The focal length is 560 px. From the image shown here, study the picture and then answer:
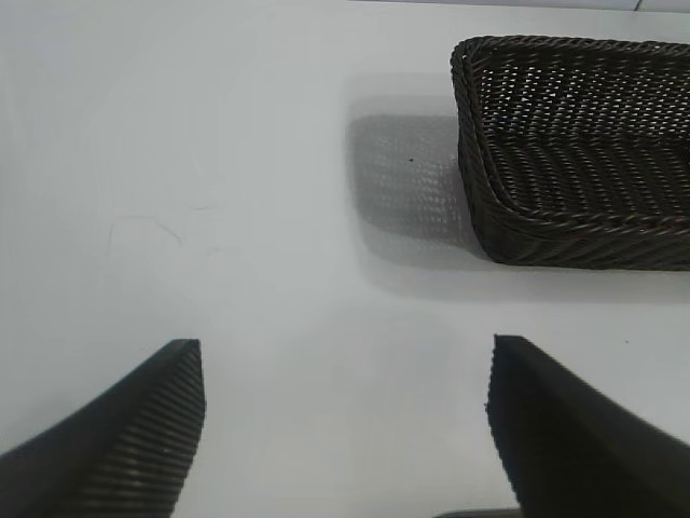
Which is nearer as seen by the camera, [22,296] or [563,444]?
[563,444]

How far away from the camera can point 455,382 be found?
0.378 m

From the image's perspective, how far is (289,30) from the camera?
60.9 cm

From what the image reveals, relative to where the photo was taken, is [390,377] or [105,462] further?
[390,377]

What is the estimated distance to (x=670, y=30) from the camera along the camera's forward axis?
2.222ft

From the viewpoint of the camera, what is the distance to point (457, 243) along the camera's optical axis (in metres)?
0.451

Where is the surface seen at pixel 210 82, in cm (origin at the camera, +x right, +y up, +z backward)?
(-13.8, 15.9, -54.6)

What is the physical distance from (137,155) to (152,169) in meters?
0.022

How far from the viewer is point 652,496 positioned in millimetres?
68

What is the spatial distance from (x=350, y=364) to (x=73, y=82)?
1.248 feet

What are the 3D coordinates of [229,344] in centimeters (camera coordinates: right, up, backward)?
(-8.3, -6.8, -37.9)

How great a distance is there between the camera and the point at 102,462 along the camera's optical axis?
72mm

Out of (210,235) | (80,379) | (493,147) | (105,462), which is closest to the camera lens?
(105,462)

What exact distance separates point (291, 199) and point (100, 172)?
6.26 inches

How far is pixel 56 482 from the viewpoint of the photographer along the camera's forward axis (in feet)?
0.215

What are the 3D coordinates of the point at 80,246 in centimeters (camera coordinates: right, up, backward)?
(-20.2, -0.1, -41.7)

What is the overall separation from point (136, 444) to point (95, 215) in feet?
1.292

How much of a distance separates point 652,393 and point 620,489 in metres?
0.362

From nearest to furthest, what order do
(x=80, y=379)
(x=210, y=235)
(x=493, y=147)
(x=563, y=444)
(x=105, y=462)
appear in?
(x=105, y=462) → (x=563, y=444) → (x=80, y=379) → (x=210, y=235) → (x=493, y=147)

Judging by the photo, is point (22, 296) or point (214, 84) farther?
point (214, 84)

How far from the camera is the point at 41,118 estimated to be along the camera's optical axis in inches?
19.51

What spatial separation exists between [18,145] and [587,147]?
0.497 m

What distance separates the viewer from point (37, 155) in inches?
18.43
